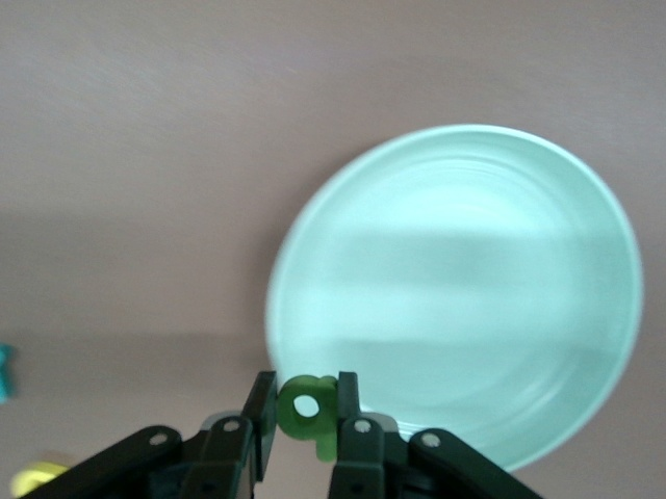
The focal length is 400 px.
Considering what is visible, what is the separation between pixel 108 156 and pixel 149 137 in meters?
0.02

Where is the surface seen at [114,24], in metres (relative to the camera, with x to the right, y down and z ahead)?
(-0.108, -0.112, 0.196)

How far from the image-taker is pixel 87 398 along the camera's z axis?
23.2 centimetres

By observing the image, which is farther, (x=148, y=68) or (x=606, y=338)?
(x=606, y=338)

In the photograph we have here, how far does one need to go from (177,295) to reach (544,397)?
221 millimetres

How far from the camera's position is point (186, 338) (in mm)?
229

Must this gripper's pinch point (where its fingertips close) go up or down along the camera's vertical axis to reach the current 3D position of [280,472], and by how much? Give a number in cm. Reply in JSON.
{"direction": "down", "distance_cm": 7.8}

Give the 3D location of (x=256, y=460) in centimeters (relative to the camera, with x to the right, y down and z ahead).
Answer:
(-2.5, 6.5, 12.4)

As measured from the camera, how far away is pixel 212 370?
0.23 meters

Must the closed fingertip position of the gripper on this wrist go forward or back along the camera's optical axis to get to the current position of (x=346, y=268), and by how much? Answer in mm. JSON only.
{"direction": "forward", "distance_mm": 55}

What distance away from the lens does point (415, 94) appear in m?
0.21

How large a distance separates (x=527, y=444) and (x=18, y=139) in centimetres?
32.4

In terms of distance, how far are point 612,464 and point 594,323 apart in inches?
4.39

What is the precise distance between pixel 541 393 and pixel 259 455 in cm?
18.5

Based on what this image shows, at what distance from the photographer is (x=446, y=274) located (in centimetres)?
22.5

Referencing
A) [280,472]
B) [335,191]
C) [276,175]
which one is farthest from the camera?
[280,472]

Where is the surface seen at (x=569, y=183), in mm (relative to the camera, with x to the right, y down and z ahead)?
(120, -35, 205)

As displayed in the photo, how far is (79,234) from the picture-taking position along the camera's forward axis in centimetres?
21.4

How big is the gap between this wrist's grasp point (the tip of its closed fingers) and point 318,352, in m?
0.06

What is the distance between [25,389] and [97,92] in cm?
17.2

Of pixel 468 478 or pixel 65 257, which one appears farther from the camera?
pixel 65 257

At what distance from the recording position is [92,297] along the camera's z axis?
0.22 m

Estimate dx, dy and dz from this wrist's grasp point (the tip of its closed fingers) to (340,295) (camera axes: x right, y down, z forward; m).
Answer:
(0.014, -0.035, 0.058)

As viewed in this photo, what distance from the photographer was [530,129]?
21.9 centimetres

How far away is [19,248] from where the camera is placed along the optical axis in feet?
0.70

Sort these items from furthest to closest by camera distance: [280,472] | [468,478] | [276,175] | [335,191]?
[280,472] → [276,175] → [335,191] → [468,478]

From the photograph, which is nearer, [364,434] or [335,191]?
[364,434]
